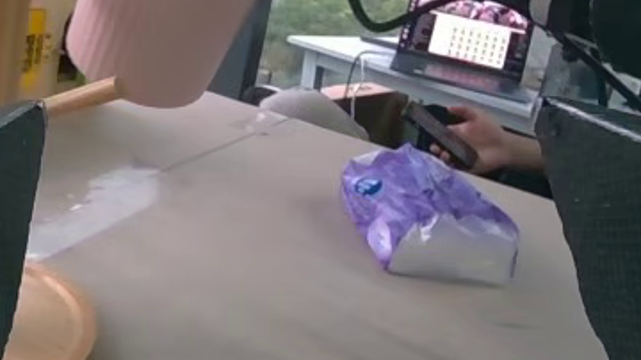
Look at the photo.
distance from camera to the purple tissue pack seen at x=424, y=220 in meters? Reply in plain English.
About 0.456 meters from the camera.

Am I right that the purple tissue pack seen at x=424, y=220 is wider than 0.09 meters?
yes

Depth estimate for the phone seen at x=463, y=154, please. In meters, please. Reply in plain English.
Close to 0.787 meters.

